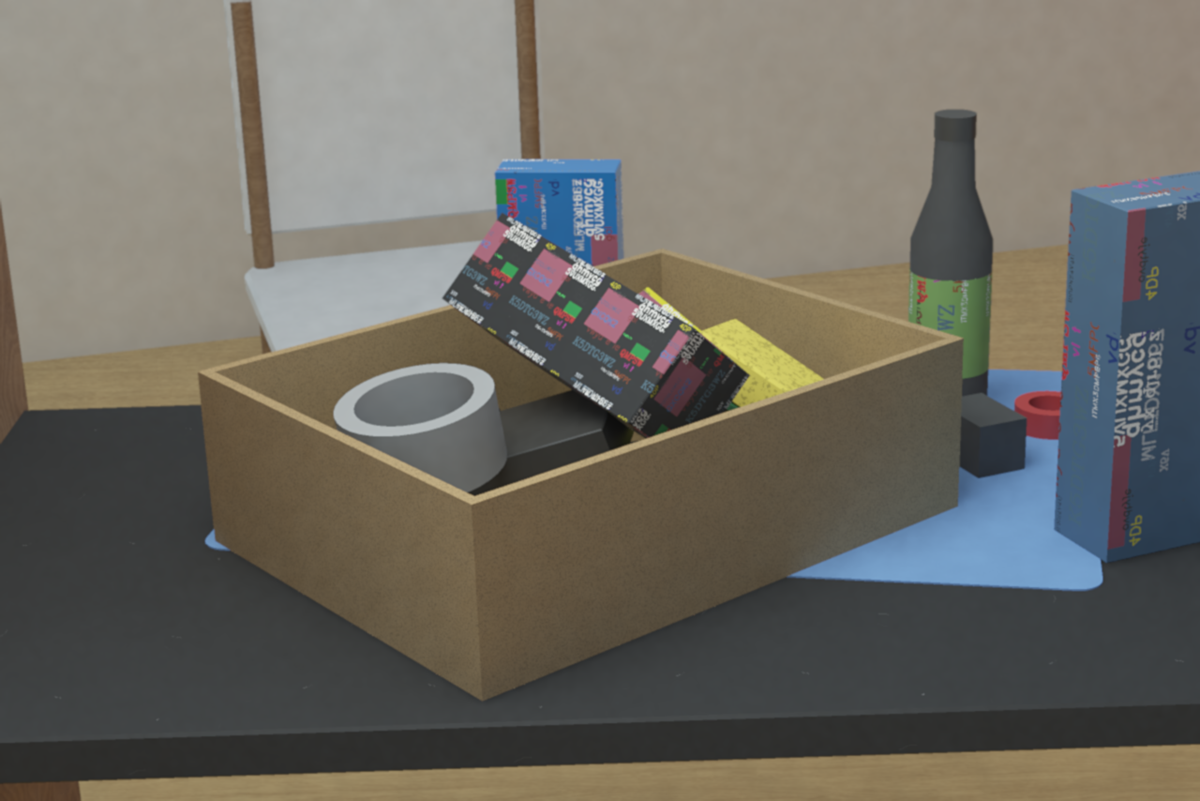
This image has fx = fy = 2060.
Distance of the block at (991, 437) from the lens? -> about 143 centimetres
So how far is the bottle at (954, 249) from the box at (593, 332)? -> about 32 centimetres
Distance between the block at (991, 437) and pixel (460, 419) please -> about 40 centimetres
